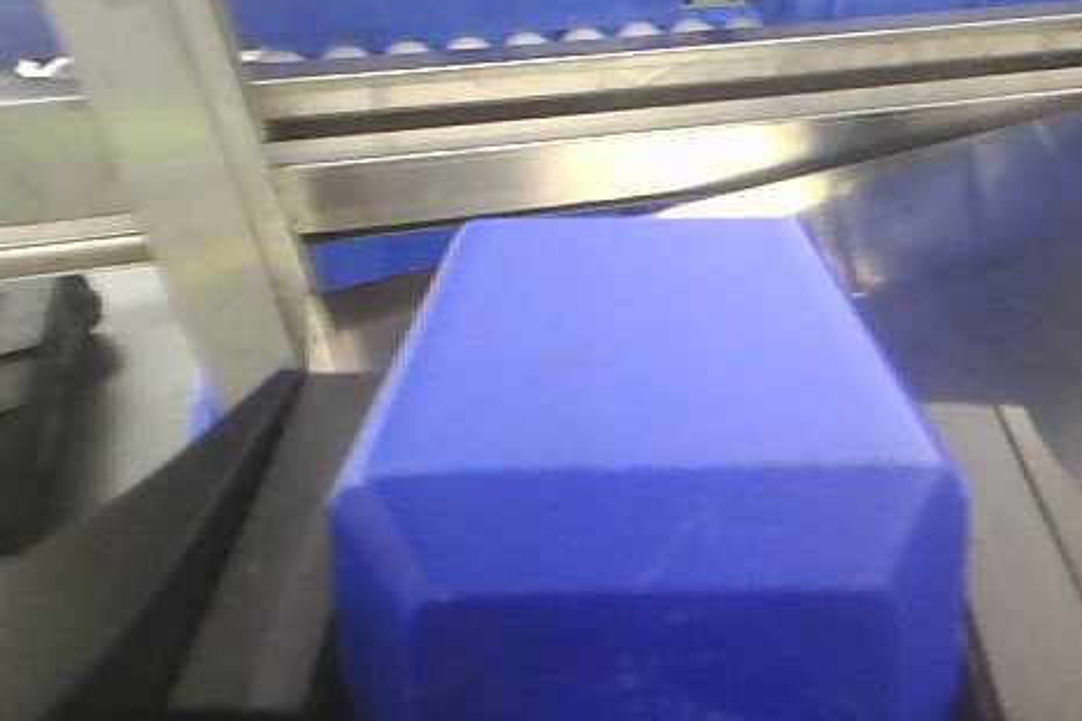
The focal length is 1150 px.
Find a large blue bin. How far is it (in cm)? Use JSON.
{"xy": [648, 508], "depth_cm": 7.4}
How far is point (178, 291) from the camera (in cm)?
54.5
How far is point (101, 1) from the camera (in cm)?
47.4
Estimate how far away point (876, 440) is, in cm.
7.8
